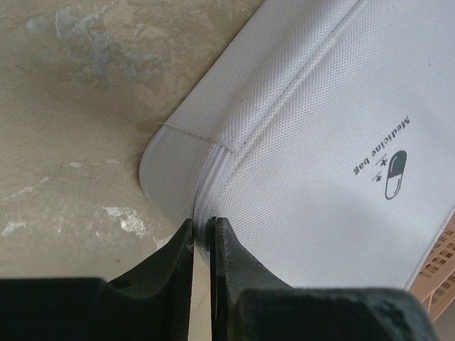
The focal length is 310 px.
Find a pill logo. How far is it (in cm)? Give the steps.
Position in the image: (399, 159)
Opposite edges: (389, 200), (400, 150)
Apparent span = √((400 - 389)² + (200 - 150)²) = 51 px
Actual span ≈ 3.9 cm
Depth = focal length · actual span / apparent span = 310 · 3.9 / 51 = 23.7 cm
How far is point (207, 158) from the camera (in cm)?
14.5
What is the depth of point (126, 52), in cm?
18.6
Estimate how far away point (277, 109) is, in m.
0.150
